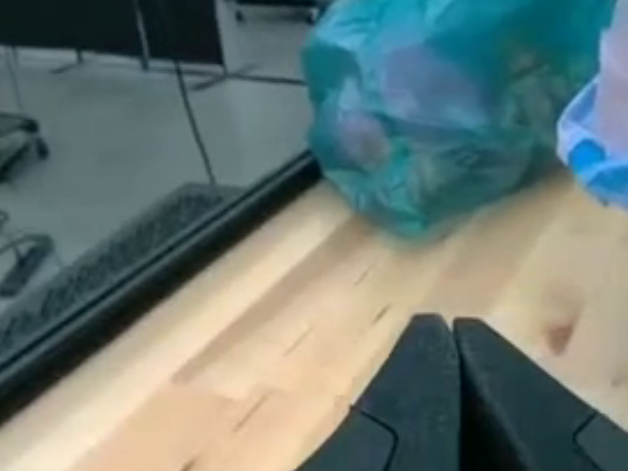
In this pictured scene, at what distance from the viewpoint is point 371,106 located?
1.588 ft

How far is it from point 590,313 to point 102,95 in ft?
11.049

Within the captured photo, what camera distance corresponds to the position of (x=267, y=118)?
2.963 m

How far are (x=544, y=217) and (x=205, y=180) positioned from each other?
6.932ft

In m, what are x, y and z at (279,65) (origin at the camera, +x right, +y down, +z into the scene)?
(-0.152, -0.797, 3.518)

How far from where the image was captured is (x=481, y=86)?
0.509 m

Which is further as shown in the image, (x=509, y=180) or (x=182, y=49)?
(x=182, y=49)

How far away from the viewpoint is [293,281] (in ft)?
1.469

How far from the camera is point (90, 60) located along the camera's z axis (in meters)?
4.018

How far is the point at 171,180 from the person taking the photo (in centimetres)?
257.0

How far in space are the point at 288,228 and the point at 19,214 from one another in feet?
7.151

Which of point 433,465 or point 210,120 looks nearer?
point 433,465

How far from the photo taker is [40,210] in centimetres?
250.3

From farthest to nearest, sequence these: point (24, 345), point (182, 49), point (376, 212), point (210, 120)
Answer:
point (182, 49) → point (210, 120) → point (376, 212) → point (24, 345)

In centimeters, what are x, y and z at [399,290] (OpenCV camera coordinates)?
(4.9, 3.1, 42.3)

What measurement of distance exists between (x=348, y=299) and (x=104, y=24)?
366.5 centimetres

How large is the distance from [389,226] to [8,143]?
8.765ft

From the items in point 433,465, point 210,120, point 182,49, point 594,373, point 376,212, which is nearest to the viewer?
point 433,465

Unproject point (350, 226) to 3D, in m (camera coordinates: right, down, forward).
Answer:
(0.026, -0.006, 0.498)

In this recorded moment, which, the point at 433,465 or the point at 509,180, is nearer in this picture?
the point at 433,465

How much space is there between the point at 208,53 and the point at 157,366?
338.0 centimetres

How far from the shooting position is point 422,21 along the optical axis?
49.3 centimetres

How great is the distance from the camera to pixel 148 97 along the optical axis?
3.387 metres
